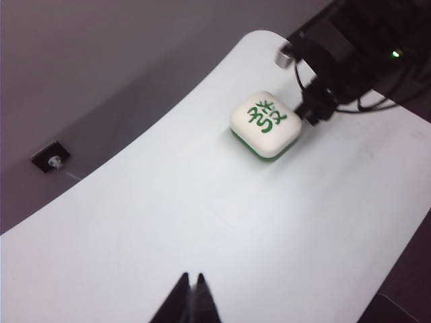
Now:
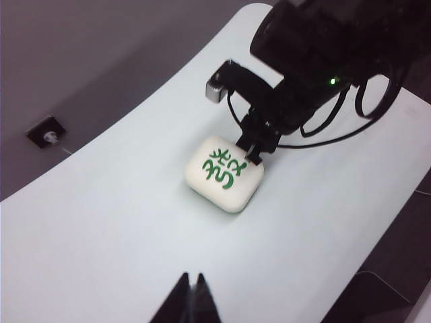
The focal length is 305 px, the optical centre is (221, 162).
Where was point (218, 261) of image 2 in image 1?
[227, 295]
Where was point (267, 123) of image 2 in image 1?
moved
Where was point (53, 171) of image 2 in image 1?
[58, 201]
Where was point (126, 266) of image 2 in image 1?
[132, 301]
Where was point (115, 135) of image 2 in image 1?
[120, 164]
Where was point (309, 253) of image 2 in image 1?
[321, 285]
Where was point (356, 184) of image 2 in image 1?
[367, 211]
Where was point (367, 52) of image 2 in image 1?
moved
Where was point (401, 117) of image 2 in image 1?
[409, 141]
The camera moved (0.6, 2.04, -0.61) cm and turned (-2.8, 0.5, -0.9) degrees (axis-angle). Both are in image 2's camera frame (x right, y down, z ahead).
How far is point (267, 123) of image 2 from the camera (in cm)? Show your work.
Same point in image 1: it moved, so can't triangulate
Estimated depth ≈ 39.2 cm
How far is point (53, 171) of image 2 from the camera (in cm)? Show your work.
Same point in image 1: (58, 201)
Lens distortion: small
Corrected for the turn = (58, 201) rotated by (2.8, -0.5, 0.9) degrees = (55, 184)
Disparity in y = 184 − 171 = 13 px
Pixels from centre = 184 − 162 = 22 px
Depth = (focal length × move down − pixels from centre × move ahead) ÷ disparity = (305 × 2.04 − 22 × (-0.61)) ÷ 13 = (622.2 − (-13.42)) ÷ 13 = 635.62 ÷ 13 = 48.9 cm
